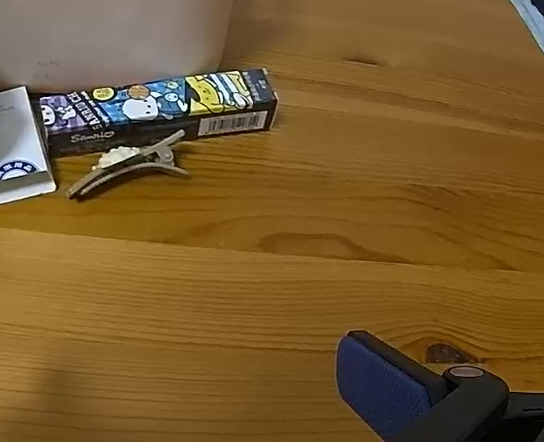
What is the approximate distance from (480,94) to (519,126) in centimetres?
3.3

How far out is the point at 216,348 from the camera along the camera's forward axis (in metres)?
0.23

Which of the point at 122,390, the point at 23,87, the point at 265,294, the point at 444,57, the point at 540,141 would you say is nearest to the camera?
the point at 122,390

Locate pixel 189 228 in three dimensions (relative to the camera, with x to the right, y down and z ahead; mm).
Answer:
(-35, 3, 258)

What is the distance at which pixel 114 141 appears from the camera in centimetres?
27.0

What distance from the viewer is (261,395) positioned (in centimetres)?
21.7

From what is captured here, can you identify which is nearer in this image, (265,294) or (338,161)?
(265,294)

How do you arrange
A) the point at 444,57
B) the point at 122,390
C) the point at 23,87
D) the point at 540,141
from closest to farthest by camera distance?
the point at 122,390
the point at 23,87
the point at 540,141
the point at 444,57

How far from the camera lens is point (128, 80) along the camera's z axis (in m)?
0.28

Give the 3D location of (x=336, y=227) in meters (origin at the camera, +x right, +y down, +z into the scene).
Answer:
(0.029, 0.003, 0.274)

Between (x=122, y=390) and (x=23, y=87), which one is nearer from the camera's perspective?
(x=122, y=390)

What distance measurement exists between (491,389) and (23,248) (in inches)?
7.83

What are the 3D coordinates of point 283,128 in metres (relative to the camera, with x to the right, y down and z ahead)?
(0.006, -0.047, 0.308)

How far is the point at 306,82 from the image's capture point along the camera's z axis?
1.104 ft

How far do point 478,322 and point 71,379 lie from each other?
171 mm

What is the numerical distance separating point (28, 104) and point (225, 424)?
0.17 m

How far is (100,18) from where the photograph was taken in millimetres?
247

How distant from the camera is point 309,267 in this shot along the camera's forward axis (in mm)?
257

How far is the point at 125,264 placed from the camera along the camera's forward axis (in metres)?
0.24

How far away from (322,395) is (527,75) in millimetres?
285

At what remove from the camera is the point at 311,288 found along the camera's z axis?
25.0 centimetres

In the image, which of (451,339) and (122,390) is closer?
(122,390)

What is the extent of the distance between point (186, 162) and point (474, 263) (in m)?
0.14
